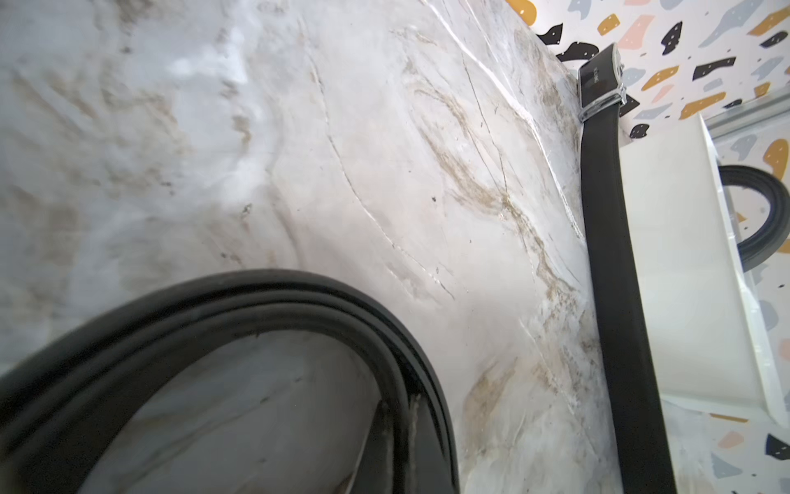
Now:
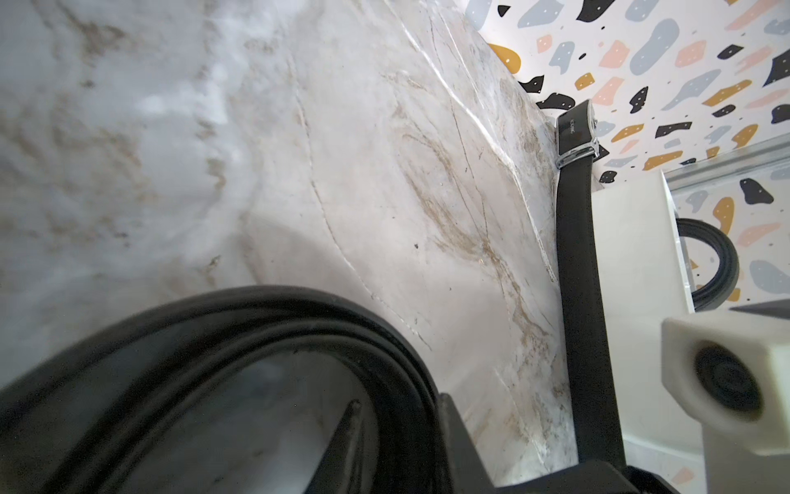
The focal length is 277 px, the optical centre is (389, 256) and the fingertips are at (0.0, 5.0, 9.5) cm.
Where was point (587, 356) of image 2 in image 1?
[618, 311]
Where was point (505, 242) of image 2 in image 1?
[525, 197]
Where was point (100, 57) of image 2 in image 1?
[134, 26]
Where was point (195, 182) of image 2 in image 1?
[224, 138]
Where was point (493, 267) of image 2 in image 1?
[514, 222]
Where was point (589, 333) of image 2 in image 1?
[619, 289]
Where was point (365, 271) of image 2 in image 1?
[385, 222]
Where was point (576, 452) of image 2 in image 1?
[609, 407]
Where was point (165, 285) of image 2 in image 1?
[207, 229]
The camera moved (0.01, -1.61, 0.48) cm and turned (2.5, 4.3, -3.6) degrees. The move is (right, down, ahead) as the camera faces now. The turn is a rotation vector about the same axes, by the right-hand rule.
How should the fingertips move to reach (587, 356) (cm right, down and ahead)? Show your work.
In image 1: (618, 311)
Lens distortion: small, but non-square pixels can throw off triangulation
Estimated depth ~ 23.7 cm
Right of the camera ~ 16.9 cm
Down from the camera ~ 7.9 cm
From the fingertips = (right, down, depth) - fingertips = (16.9, 7.9, 23.7) - (0.0, 5.0, 9.5) = (16.9, 2.9, 14.2) cm
Is that point where the fingertips would close? no
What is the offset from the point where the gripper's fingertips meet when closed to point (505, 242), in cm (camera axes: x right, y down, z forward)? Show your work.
In image 1: (525, 197)
Lens distortion: small, but non-square pixels can throw off triangulation
Estimated depth ~ 21.1 cm
Right of the camera = (x - centre x) * depth / focal length = (505 - 389) * 21.1 / 277 = 8.8 cm
Down from the camera = (y - centre y) * depth / focal length = (242 - 256) * 21.1 / 277 = -1.1 cm
From the fingertips = (right, down, depth) - fingertips = (8.8, -1.1, 21.1) - (0.0, 5.0, 9.5) = (8.8, -6.1, 11.6) cm
Is that point where the fingertips would close? no
